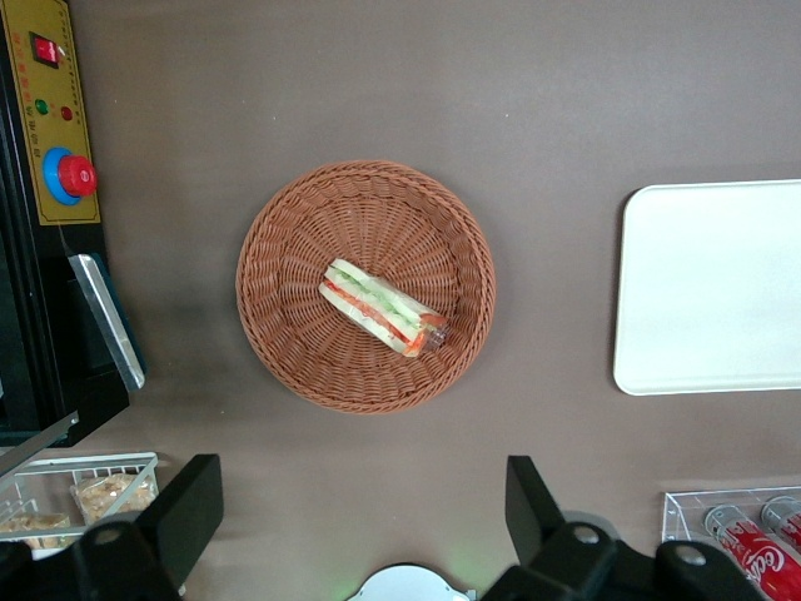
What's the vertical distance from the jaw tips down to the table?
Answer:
about 445 mm
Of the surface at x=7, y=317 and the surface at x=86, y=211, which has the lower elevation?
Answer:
the surface at x=86, y=211
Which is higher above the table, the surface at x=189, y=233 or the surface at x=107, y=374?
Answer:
the surface at x=107, y=374
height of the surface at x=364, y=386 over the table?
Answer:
about 31 mm
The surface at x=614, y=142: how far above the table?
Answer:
about 0 mm
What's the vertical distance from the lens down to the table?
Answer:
about 591 mm
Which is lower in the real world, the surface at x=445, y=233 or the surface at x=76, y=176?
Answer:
the surface at x=445, y=233
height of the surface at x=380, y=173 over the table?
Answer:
about 59 mm
